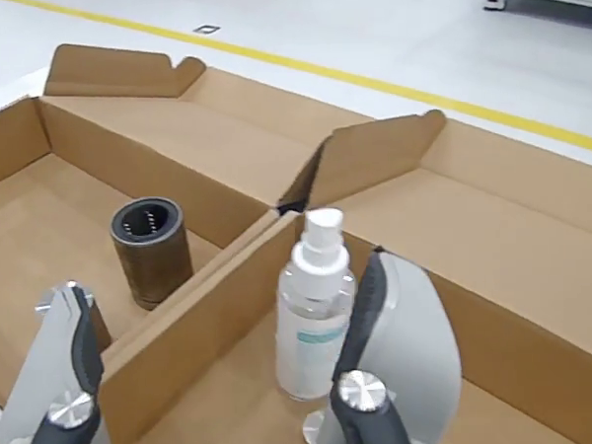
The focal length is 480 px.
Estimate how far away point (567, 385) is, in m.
0.251
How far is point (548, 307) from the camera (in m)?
0.262
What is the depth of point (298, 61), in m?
2.150
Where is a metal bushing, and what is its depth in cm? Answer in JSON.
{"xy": [153, 264], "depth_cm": 32.8}
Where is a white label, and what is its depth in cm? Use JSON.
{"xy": [311, 344], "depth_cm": 25.5}
